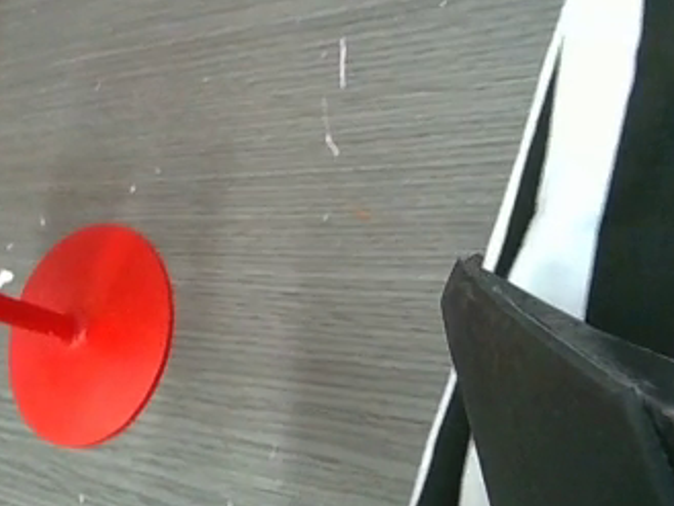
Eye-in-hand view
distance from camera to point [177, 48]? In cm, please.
27.9 centimetres.
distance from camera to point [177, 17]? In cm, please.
28.3 centimetres.
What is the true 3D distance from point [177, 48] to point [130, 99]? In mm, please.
26 millimetres.
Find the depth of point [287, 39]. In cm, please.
25.6 centimetres.
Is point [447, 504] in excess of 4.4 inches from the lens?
Yes.
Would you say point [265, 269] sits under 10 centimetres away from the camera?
No.
